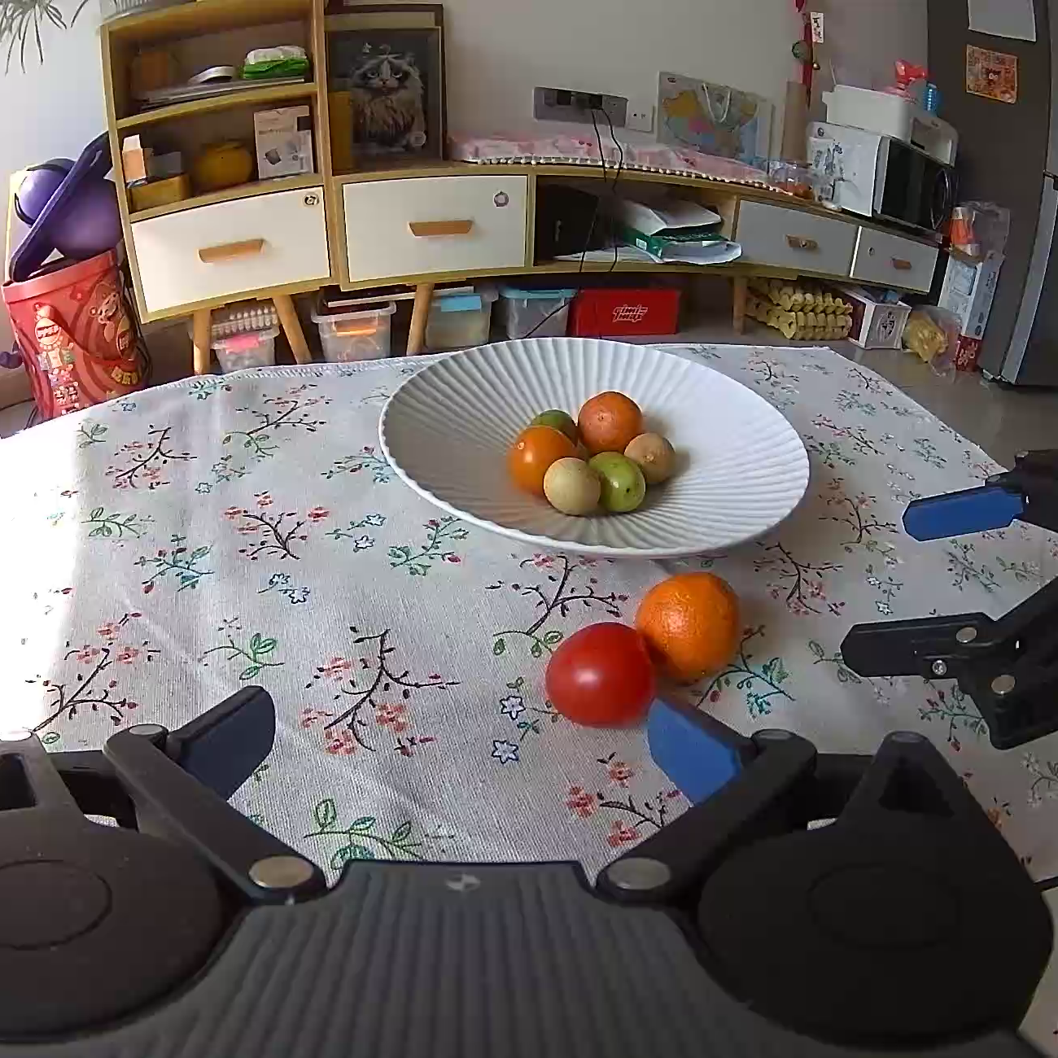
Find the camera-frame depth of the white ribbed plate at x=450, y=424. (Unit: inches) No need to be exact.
Around 12 in.
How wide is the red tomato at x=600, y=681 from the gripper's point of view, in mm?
Around 36 mm.
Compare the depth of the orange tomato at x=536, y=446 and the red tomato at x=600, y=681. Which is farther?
The orange tomato.
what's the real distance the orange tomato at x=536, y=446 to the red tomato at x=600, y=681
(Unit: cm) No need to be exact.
Around 13 cm.
